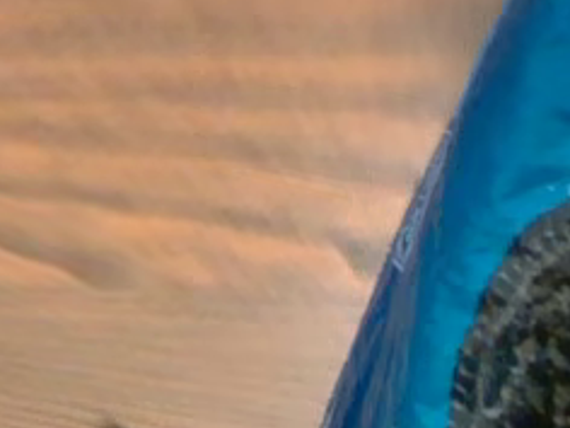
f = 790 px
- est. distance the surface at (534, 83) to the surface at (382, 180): 8 cm
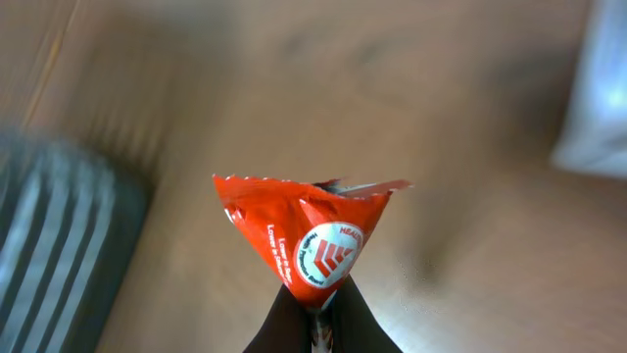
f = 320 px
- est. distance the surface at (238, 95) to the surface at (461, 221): 24 cm
